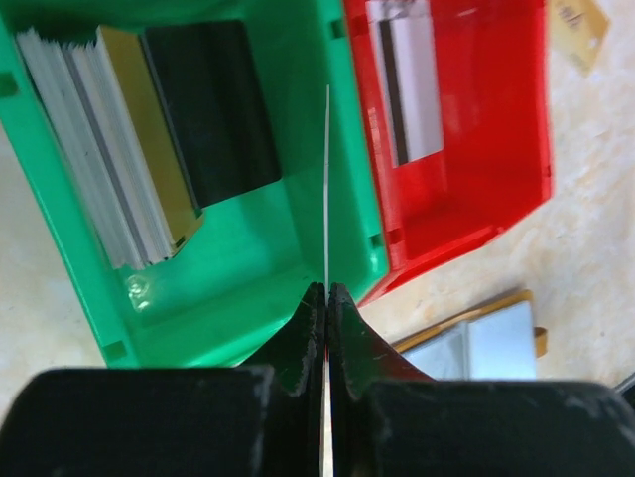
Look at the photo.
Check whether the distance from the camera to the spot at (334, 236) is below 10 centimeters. No.
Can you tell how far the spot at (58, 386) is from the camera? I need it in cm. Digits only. 3.4
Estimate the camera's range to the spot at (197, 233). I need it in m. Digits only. 0.233
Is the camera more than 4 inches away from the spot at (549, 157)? Yes.
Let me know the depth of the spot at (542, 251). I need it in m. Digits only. 0.377
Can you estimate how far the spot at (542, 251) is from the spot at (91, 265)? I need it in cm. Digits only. 36.2
